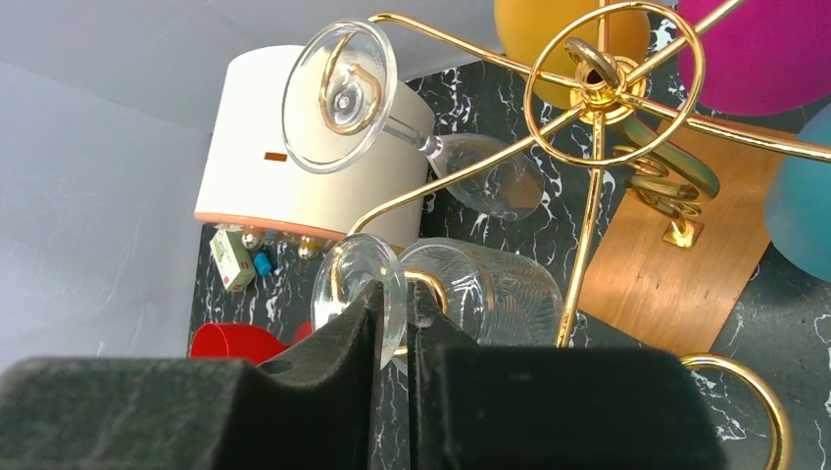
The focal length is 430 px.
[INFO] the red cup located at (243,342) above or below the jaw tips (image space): below
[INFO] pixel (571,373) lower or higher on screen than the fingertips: lower
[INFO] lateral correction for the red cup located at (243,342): left
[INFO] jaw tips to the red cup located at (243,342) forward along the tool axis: 0.158m
